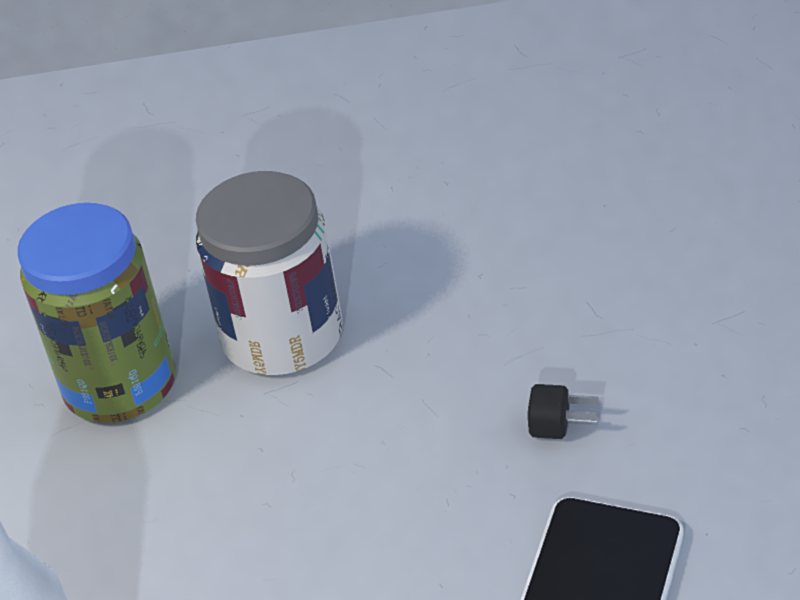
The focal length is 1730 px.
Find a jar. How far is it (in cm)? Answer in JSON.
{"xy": [96, 312], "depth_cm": 102.7}
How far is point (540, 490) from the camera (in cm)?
102.6
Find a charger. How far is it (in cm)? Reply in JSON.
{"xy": [556, 411], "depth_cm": 103.4}
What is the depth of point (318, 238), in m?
1.06
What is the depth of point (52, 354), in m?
1.06
